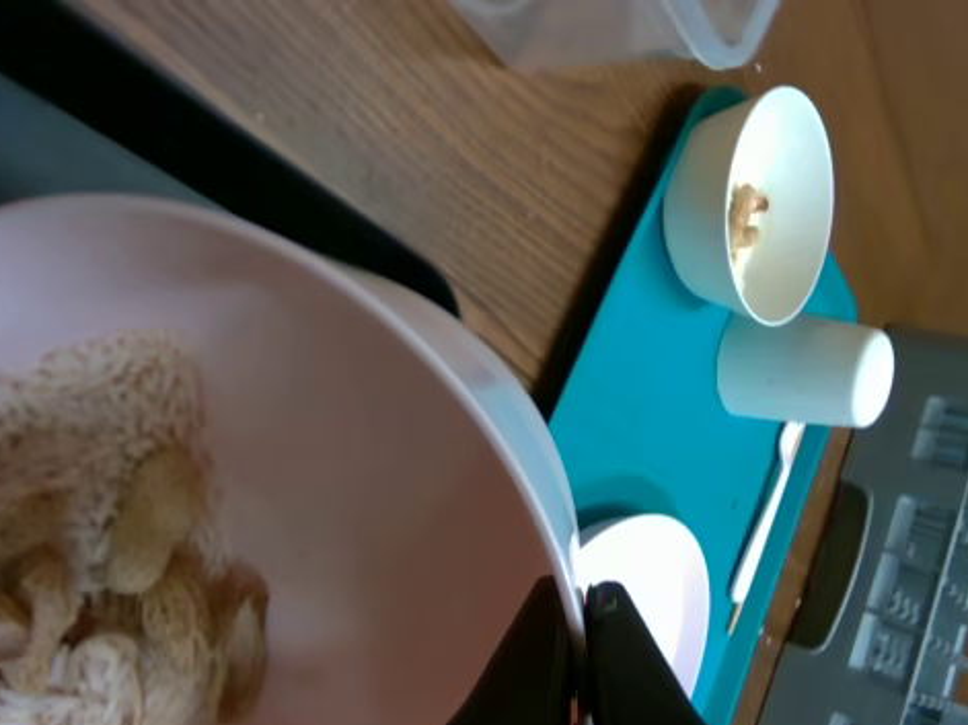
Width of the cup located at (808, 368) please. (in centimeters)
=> 6.3 cm wide.
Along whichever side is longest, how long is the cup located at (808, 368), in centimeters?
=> Roughly 9.8 cm.
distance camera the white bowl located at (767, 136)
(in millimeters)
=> Depth: 375 mm.
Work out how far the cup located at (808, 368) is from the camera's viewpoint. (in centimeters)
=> 38.3 cm.
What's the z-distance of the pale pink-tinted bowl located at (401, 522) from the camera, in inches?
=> 4.6 in.
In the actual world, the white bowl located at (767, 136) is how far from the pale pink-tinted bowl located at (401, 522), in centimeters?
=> Straight line: 33.2 cm.
